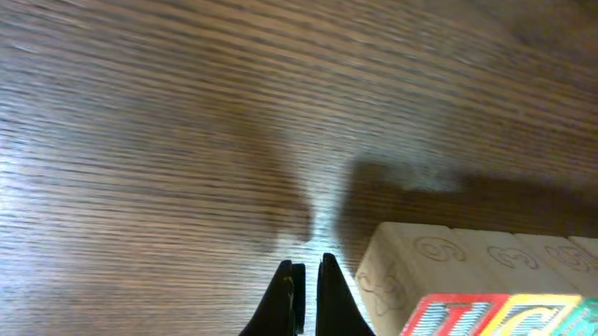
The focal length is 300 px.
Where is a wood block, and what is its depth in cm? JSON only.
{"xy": [418, 264], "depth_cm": 9.0}
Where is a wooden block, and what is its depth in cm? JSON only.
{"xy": [570, 260], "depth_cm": 11.2}
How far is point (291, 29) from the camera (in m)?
0.071
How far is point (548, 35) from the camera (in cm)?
8.3
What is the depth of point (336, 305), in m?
0.067
